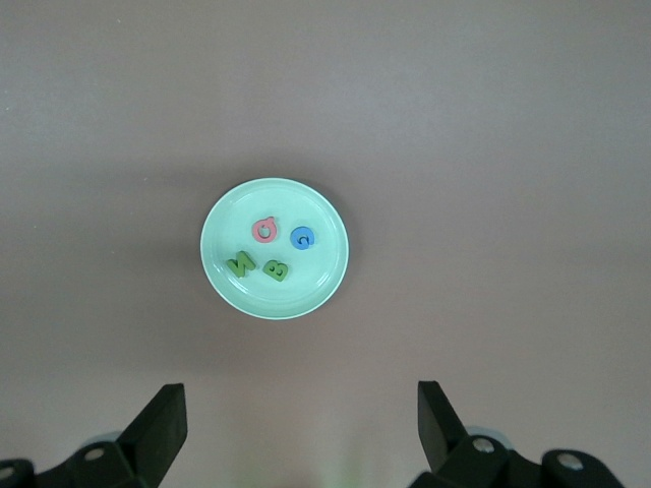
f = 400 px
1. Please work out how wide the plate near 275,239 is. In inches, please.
7.8 inches
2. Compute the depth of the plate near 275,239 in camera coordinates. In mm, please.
547 millimetres
